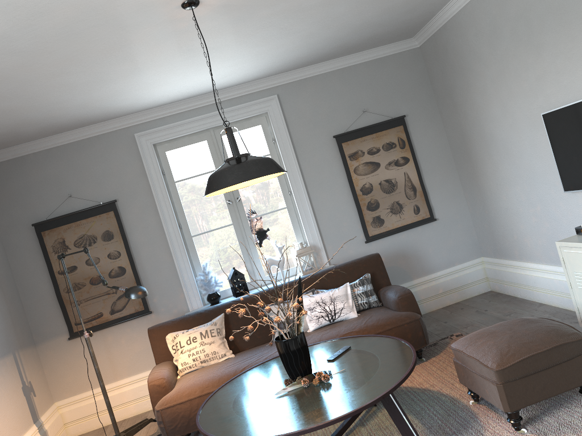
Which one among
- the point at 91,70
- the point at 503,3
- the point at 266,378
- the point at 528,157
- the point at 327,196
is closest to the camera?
the point at 266,378

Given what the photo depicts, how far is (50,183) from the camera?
4.74 metres

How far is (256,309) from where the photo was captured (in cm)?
435

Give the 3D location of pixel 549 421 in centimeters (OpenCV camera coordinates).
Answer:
(134, 107, 261)

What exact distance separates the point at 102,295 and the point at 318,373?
2.76m

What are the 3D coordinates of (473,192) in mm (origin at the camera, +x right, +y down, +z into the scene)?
(1837, -228, 5083)

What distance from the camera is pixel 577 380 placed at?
2.57 metres

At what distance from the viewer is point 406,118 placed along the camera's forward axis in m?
5.22

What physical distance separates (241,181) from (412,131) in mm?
3068

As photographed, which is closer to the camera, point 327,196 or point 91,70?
point 91,70

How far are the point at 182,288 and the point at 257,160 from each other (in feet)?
8.31

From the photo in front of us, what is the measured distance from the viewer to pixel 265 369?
333 centimetres

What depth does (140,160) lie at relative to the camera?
191 inches

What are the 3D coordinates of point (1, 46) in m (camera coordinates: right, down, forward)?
(-1.54, -0.90, 2.69)

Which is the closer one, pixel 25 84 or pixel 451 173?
pixel 25 84

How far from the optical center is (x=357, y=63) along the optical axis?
515cm

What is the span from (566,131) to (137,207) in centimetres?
368

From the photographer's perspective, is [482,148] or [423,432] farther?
[482,148]

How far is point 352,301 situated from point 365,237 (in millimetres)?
1071

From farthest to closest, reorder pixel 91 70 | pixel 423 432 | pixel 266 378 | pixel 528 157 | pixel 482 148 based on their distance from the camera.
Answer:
pixel 482 148 → pixel 528 157 → pixel 91 70 → pixel 266 378 → pixel 423 432

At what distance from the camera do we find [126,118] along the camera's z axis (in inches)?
189

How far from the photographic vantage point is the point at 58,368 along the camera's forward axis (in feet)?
15.5

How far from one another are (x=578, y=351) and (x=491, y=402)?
513mm
